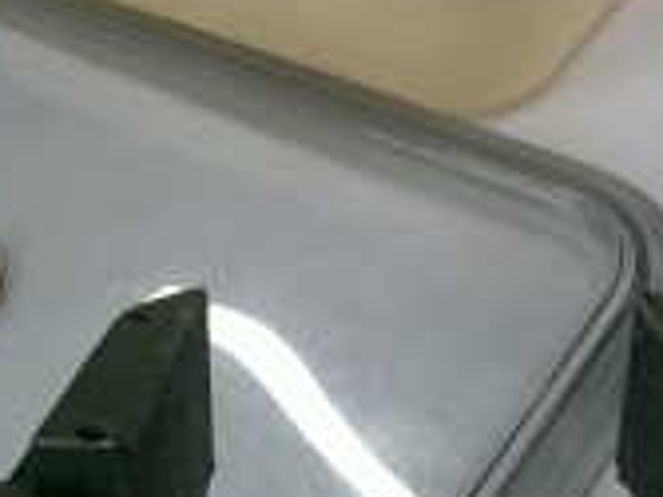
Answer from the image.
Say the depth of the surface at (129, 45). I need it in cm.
26.6 centimeters
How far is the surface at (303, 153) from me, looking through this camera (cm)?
21.7 centimeters
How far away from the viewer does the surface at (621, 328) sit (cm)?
16.3 centimeters
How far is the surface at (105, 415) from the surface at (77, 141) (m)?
0.181 meters
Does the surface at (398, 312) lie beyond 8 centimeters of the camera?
Yes
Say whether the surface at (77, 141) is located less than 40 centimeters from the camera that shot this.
Yes
